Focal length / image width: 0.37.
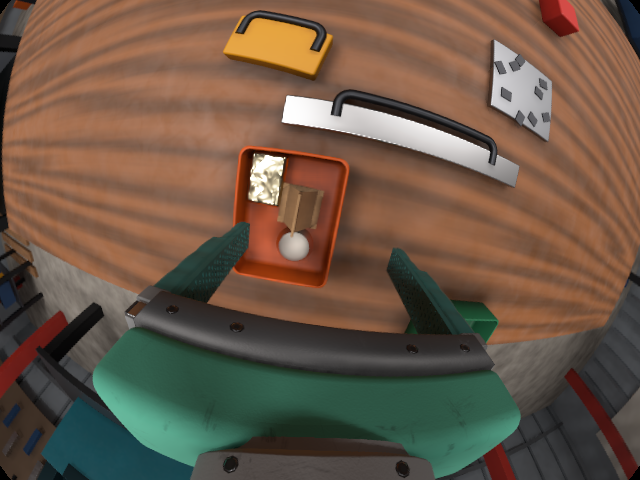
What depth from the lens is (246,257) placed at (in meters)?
0.262

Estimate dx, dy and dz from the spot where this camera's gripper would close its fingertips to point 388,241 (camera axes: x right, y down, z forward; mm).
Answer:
(76, -5, 49)

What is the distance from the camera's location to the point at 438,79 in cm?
19.1

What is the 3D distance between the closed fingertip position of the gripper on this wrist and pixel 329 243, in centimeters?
3.9

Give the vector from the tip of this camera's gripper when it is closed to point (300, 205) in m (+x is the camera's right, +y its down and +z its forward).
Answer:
(-0.018, -0.037, -0.002)

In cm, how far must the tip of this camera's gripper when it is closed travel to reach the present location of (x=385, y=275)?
10.6

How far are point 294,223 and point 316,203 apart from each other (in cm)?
4.4

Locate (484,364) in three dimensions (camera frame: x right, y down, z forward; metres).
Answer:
(0.060, 0.045, 0.063)

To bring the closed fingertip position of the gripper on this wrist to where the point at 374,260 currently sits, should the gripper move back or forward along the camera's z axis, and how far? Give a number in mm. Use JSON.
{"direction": "forward", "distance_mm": 57}

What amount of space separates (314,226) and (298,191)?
0.047 meters

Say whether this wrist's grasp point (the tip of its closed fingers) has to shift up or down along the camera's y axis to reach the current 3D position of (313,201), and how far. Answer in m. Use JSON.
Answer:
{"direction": "up", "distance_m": 0.044}

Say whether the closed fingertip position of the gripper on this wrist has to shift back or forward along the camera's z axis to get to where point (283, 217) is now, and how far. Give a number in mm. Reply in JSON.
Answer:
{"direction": "forward", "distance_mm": 28}

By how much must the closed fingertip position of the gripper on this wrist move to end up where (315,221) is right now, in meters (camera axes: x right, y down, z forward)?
(-0.005, -0.025, 0.029)

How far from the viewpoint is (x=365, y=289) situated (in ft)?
0.914

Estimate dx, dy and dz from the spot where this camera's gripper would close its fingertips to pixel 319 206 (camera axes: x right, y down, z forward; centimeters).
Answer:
(-0.1, -4.0, 2.3)

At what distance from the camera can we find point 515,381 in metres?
1.733

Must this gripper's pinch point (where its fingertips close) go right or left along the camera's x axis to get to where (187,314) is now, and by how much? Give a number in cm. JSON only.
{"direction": "left", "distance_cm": 4.4}

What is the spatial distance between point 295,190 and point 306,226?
0.039m

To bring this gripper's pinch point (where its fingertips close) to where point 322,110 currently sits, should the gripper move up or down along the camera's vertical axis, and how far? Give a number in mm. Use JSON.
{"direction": "up", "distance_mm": 127}

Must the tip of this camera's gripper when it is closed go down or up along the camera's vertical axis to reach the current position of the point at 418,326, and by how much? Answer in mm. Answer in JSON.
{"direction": "down", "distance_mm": 47}
